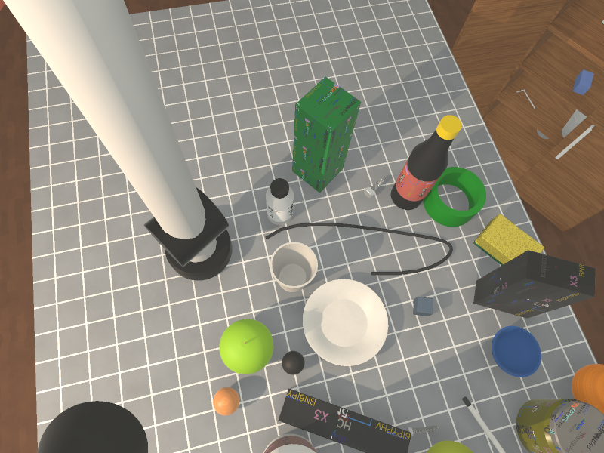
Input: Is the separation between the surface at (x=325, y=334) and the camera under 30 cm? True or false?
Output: False.
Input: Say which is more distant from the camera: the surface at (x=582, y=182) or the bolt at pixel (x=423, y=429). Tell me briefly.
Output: The surface at (x=582, y=182), by depth.
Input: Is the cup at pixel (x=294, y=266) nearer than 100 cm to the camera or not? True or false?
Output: True.
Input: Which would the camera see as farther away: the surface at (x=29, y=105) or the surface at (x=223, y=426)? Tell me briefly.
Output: The surface at (x=29, y=105) is farther.
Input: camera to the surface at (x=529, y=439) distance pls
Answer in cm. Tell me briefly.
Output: The surface at (x=529, y=439) sits about 63.7 cm away.
